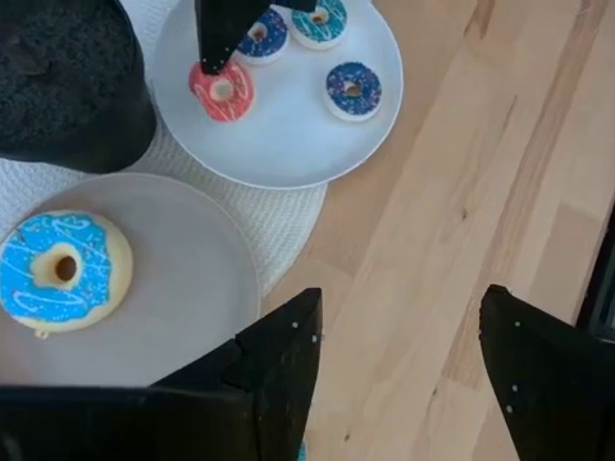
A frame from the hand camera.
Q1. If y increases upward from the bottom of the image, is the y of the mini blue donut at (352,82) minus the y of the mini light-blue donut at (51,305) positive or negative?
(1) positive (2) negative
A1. 1

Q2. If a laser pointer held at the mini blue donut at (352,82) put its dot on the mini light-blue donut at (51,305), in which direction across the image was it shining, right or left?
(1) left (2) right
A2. 1

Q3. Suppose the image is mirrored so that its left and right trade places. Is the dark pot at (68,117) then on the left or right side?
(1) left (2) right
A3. 2

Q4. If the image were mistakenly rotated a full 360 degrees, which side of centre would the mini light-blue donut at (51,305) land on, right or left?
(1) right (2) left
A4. 2

